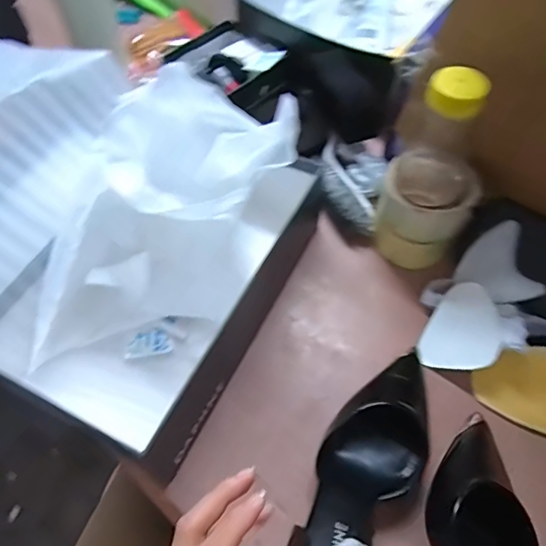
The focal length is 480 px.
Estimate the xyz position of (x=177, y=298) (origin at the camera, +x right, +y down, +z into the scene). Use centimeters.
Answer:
(-9.3, 2.5, 46.9)

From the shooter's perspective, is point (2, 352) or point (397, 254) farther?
point (397, 254)

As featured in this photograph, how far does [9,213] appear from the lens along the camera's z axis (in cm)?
53.2

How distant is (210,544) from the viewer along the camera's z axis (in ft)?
0.831

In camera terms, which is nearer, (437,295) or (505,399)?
(505,399)

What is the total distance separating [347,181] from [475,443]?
0.949 feet

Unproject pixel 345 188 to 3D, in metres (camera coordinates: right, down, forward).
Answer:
(0.077, -0.090, 0.514)

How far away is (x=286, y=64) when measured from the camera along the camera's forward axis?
597 mm

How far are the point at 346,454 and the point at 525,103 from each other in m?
0.399

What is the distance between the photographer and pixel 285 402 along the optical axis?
428mm

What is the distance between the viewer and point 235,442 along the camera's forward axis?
16.06 inches

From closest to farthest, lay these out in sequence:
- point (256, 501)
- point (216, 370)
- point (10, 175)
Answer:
point (256, 501)
point (216, 370)
point (10, 175)

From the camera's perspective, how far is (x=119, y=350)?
1.503 feet

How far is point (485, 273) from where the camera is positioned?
46.4cm

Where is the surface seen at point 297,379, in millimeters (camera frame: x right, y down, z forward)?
(22, 97, 440)

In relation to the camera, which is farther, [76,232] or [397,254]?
[397,254]

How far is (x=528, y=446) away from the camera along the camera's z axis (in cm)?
41.5

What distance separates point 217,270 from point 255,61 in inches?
11.99

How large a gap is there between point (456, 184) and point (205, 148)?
0.226 meters

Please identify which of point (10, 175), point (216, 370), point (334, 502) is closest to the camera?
point (334, 502)

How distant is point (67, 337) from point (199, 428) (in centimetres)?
14.9

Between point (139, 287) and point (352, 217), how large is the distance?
0.226 meters

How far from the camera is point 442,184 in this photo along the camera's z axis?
0.438 metres
